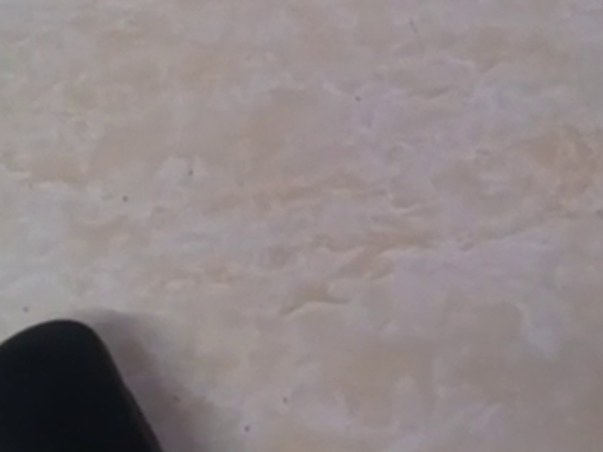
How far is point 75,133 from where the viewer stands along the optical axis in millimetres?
466

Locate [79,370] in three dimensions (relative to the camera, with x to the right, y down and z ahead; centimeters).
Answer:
(-8.1, 5.3, 34.3)

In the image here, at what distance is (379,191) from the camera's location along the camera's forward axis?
425 millimetres

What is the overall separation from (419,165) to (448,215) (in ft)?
0.105

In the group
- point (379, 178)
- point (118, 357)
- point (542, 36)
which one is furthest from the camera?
point (542, 36)

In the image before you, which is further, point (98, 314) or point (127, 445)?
point (98, 314)

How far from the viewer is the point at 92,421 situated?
329mm

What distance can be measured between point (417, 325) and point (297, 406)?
0.058 metres

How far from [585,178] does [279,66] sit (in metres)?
0.165

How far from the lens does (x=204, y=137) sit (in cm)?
45.6

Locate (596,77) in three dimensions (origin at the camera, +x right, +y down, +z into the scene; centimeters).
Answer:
(14.7, -7.4, 45.6)

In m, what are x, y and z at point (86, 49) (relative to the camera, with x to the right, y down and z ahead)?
(-0.116, -0.094, 0.504)

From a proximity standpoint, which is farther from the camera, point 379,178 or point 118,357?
point 379,178

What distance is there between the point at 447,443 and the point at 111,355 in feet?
0.458

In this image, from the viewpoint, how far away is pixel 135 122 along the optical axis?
18.34 inches

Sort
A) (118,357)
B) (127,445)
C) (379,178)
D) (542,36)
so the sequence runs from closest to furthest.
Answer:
(127,445), (118,357), (379,178), (542,36)

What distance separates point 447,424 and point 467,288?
63 mm

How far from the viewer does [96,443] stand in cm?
32.3

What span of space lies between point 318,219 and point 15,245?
0.138 meters

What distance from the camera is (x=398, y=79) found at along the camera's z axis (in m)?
0.468

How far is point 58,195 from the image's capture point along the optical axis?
1.448ft

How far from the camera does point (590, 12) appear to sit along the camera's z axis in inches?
19.15

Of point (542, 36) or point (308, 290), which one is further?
point (542, 36)
